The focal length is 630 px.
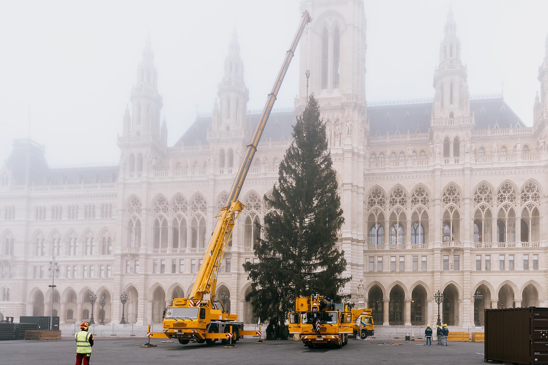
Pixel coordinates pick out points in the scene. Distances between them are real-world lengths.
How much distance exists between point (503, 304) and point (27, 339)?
49.2 m

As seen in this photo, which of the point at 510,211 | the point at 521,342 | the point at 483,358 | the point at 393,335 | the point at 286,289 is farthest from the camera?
the point at 510,211

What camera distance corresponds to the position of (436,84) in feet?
240

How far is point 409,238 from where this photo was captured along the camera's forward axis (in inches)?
2712

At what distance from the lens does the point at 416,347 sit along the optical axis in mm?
39031

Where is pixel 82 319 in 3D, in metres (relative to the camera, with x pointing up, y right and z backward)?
(-17.41, -24.29, -79.56)

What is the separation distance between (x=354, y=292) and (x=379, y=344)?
2421 cm

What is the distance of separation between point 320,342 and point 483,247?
37.2 meters

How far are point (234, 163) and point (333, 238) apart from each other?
29.2 m

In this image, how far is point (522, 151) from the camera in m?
72.0

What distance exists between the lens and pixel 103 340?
47625 millimetres

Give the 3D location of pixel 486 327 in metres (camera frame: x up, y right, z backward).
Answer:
(-6.39, 9.31, -27.48)

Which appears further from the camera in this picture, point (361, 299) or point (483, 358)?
point (361, 299)

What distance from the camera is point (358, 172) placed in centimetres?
6925

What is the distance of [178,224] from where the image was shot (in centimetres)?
7456

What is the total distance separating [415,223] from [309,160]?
97.7 ft

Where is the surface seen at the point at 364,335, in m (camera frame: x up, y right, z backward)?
(-12.48, 7.37, -51.00)

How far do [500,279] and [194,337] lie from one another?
133ft

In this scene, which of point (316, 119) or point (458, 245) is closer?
point (316, 119)

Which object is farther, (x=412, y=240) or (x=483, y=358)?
(x=412, y=240)

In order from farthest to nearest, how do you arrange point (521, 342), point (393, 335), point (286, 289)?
1. point (393, 335)
2. point (286, 289)
3. point (521, 342)

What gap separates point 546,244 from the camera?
210 ft

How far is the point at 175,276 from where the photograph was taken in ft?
239
